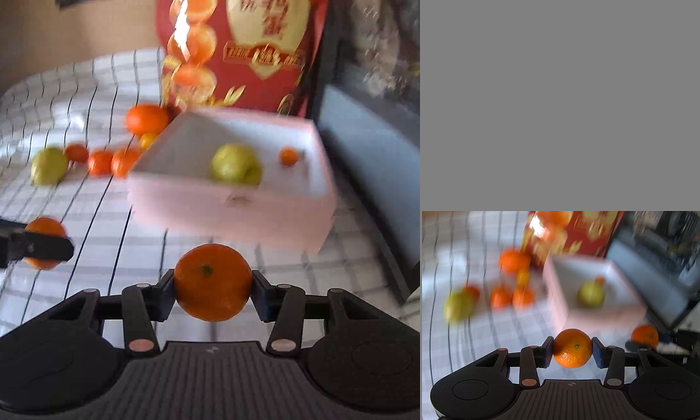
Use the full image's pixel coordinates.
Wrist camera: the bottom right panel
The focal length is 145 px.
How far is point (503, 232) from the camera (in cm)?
32.9
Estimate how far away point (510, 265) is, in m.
0.309
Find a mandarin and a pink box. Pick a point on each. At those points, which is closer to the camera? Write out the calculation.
Mandarin: pixel (572, 348), depth: about 12.7 cm
Pink box: pixel (559, 301), depth: about 24.2 cm
Comparison: 12.7 < 24.2
Closer to the camera: mandarin
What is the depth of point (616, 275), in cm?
38.9
